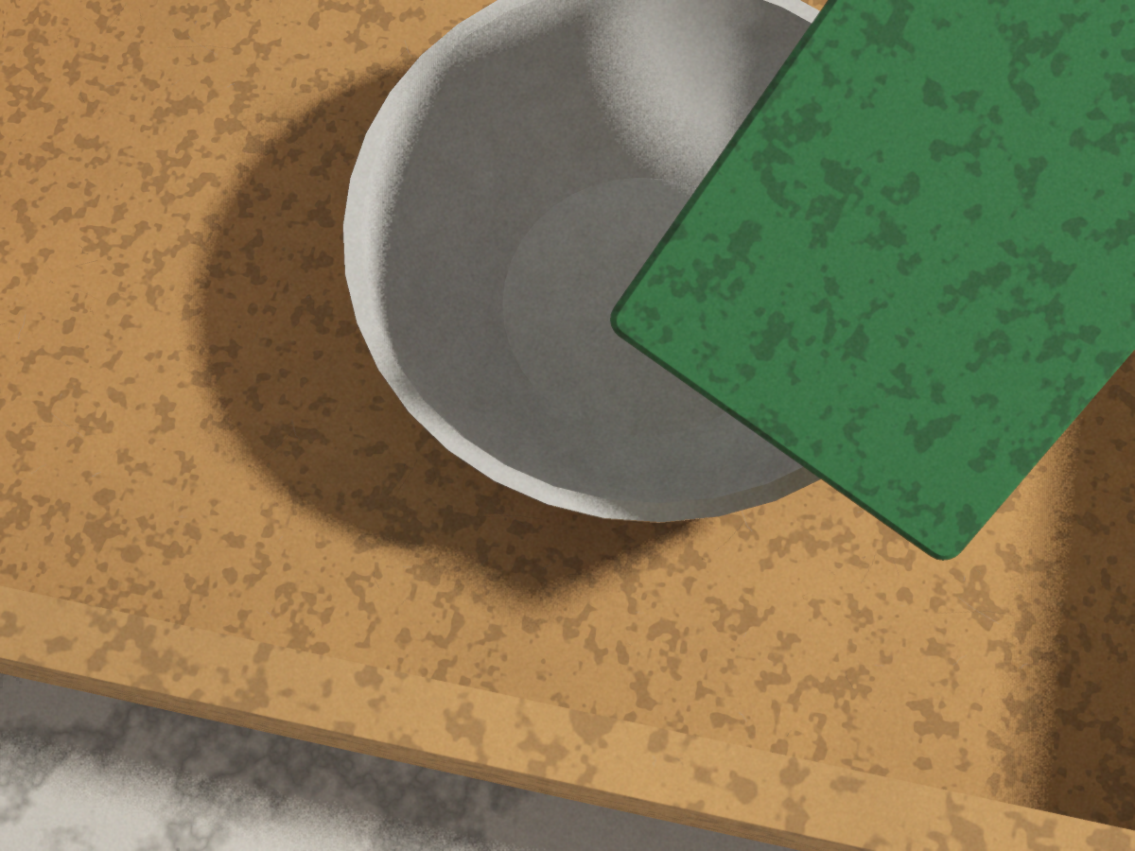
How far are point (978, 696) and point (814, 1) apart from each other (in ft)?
0.481

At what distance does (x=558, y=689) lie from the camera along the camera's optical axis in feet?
0.718

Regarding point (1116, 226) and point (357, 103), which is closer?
point (1116, 226)

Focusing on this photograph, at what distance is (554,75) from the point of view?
0.769 ft

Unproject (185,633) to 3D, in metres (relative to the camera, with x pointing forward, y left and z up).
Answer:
(0.151, 0.046, -0.025)

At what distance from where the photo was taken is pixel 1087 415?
233 mm

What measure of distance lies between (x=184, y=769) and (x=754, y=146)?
0.481ft

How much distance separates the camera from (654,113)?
0.241 metres

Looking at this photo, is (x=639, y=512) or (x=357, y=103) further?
(x=357, y=103)

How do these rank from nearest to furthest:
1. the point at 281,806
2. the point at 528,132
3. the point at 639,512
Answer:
the point at 639,512
the point at 281,806
the point at 528,132

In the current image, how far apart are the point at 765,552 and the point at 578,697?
43 millimetres

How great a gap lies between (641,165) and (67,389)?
0.393 feet

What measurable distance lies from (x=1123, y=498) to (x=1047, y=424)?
0.085m

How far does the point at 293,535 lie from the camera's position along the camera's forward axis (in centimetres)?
22.8

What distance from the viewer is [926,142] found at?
15.1cm

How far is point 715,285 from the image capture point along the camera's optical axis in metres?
0.159

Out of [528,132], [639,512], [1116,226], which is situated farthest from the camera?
[528,132]

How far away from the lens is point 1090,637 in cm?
22.0

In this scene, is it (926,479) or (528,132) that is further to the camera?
(528,132)

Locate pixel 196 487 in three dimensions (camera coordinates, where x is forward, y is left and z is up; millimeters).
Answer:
(231, 69, -12)

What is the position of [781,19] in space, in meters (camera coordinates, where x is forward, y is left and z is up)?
(0.221, -0.038, 0.073)

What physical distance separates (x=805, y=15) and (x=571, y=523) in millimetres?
100

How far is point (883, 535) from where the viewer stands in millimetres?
227
